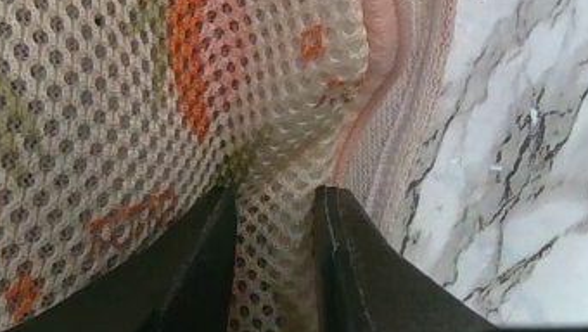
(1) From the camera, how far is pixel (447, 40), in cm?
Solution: 15.9 cm
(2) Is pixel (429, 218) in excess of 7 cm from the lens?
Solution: yes
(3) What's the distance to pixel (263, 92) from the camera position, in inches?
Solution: 5.1 in
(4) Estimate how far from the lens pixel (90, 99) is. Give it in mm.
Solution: 117 mm
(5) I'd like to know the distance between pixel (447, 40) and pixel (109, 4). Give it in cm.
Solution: 7.5 cm
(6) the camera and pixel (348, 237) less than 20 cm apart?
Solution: yes
